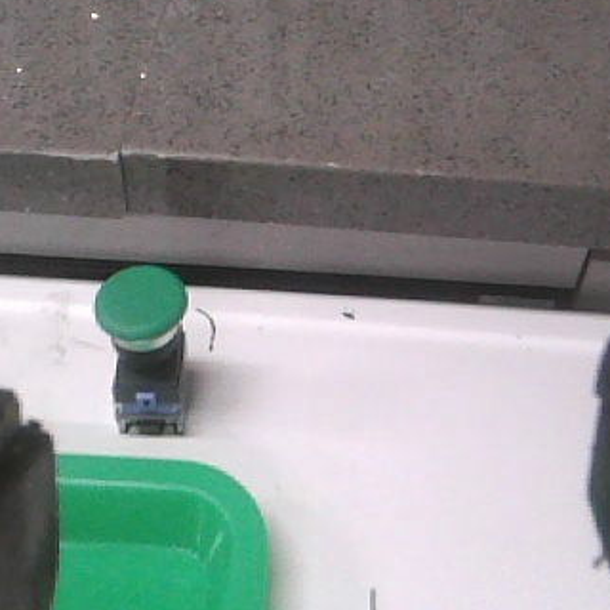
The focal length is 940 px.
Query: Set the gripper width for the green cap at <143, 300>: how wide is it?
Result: 0.036 m
